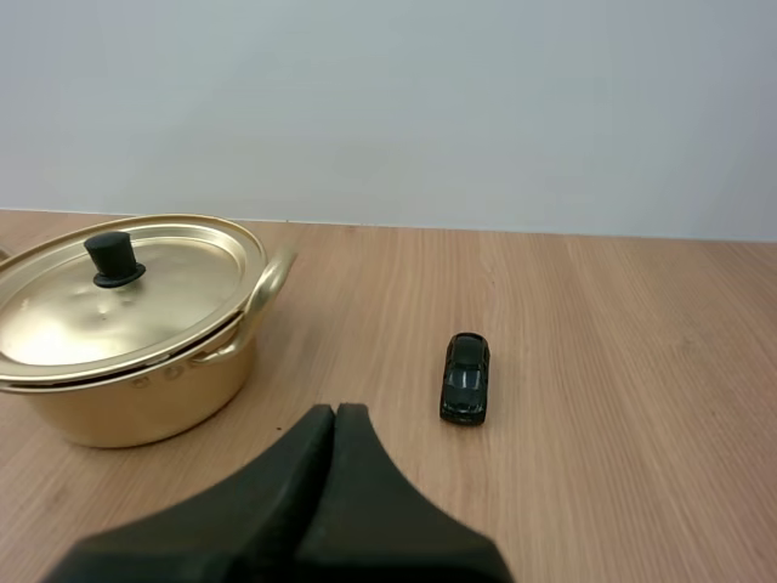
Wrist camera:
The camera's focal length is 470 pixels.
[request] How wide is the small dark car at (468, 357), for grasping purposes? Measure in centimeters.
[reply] 2.6
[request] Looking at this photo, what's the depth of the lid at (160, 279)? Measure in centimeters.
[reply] 27.6
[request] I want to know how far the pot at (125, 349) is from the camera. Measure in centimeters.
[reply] 23.4
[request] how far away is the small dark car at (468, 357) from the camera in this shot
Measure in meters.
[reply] 0.296
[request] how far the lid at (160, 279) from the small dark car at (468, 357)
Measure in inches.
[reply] 7.5
